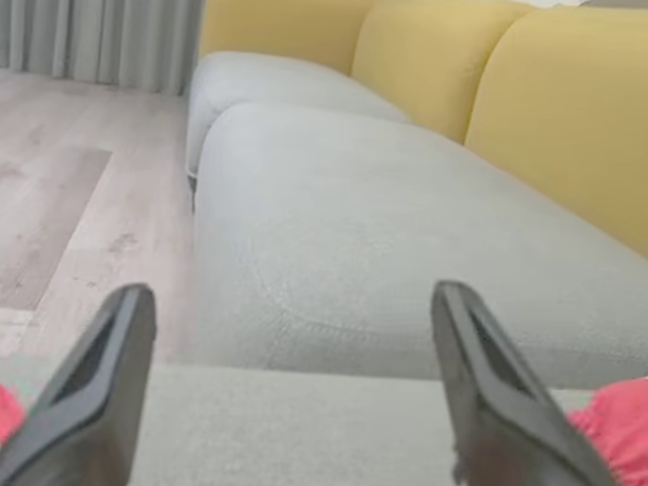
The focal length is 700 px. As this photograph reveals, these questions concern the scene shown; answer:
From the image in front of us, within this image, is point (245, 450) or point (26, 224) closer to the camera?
point (245, 450)

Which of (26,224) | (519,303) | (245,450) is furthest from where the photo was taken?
(26,224)

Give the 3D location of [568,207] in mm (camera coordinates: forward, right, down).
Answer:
(1203, 412, -60)

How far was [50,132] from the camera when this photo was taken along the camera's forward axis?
2322 millimetres

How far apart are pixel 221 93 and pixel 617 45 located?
928 millimetres

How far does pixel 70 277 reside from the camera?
1.324m

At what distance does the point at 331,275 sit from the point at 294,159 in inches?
15.88

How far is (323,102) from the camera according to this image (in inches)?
66.99

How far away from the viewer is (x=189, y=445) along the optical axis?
32.6 cm

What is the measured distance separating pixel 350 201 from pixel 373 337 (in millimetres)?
280

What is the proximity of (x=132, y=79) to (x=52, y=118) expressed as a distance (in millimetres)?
1017

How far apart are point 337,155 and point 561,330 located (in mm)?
500

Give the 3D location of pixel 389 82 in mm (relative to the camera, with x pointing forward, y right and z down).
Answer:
(2224, 205, -504)

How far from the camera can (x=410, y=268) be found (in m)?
0.678

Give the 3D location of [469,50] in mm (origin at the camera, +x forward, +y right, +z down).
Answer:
(1690, 346, -457)

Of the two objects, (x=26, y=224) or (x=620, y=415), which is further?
(x=26, y=224)

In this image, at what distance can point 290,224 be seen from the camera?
0.758 meters

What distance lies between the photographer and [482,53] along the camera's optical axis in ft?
5.452

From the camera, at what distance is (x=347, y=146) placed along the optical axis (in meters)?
1.134

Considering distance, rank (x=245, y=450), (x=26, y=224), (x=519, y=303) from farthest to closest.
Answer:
(x=26, y=224)
(x=519, y=303)
(x=245, y=450)

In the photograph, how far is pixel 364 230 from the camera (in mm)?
746

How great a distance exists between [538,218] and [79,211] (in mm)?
1137

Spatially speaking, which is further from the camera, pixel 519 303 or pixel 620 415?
pixel 519 303
